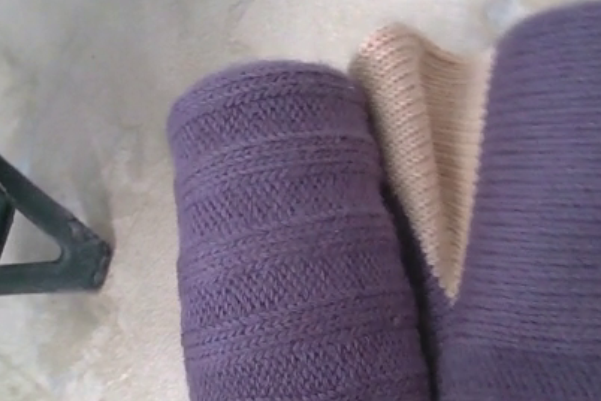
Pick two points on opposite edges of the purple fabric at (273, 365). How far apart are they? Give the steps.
Actual span ≈ 3.7 cm
Opposite edges: (189, 378), (419, 343)
Span in the image = √((419 - 189)² + (378 - 343)²) = 233 px
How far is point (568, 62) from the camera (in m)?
0.08
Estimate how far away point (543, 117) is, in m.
0.08
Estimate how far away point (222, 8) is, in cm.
18.0
